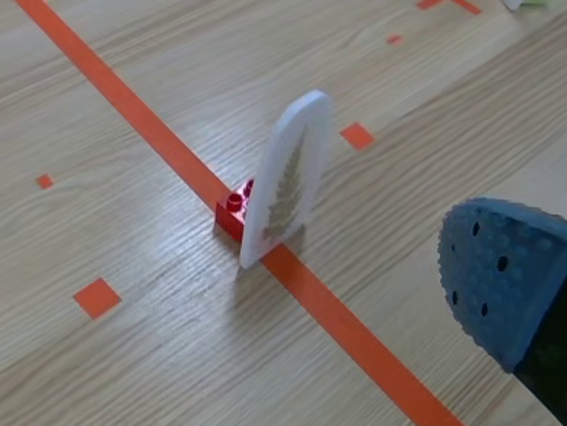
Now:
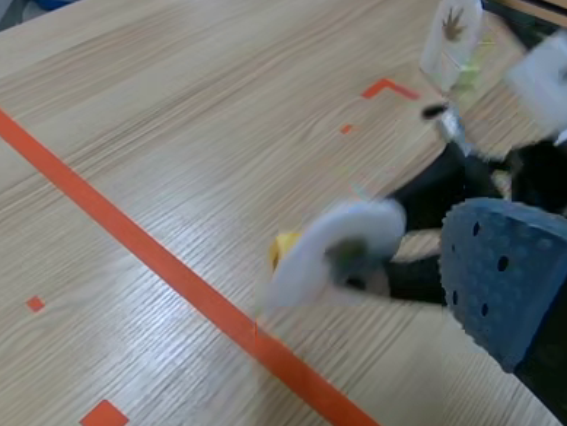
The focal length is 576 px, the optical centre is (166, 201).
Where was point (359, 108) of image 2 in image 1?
[412, 19]
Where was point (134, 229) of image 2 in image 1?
[153, 120]
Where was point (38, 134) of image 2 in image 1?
[68, 18]
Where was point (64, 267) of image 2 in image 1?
[78, 150]
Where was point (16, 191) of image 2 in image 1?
[39, 72]
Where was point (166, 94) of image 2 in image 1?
out of view
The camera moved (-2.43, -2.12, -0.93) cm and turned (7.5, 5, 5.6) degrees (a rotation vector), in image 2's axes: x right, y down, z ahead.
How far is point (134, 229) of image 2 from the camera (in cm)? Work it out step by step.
In image 1: (153, 120)
Lens distortion: small
Without the rotation = (153, 120) rotated by (-7.5, -5, -5.6) degrees = (99, 200)
Disparity in x = 99 - 134 = -35 px
Pixels from centre = 99 - 166 = -67 px
Depth = (focal length * move right - pixels from centre * move ahead) / disparity = (576 * (-2.43) - (-67) * (-0.93)) / (-35) = (-1399.68 - 62.31) / (-35) = -1461.99 / (-35) = 41.8 cm
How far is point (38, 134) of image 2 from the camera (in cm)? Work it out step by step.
In image 1: (68, 18)
Lens distortion: small
Without the rotation = (68, 18) rotated by (-7.5, -5, -5.6) degrees = (6, 108)
Disparity in x = 6 - 38 = -32 px
Pixels from centre = 6 - 166 = -160 px
Depth = (focal length * move right - pixels from centre * move ahead) / disparity = (576 * (-2.43) - (-160) * (-0.93)) / (-32) = (-1399.68 - 148.8) / (-32) = -1548.48 / (-32) = 48.4 cm
